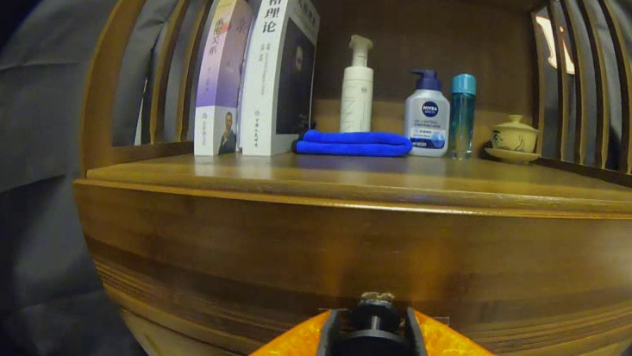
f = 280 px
the surface at [209, 87] depth estimate: 30.1 cm
extra depth of the surface at [320, 11] over the surface at [296, 210]: 33.2 cm
the surface at [237, 225] camera range: 14.3 cm
the surface at [403, 56] depth: 44.4 cm
distance from camera to the surface at [553, 37]: 27.8 cm
the surface at [252, 195] camera distance: 14.5 cm
spatial distance the surface at [237, 225] to the surface at [553, 37]: 52.3 cm
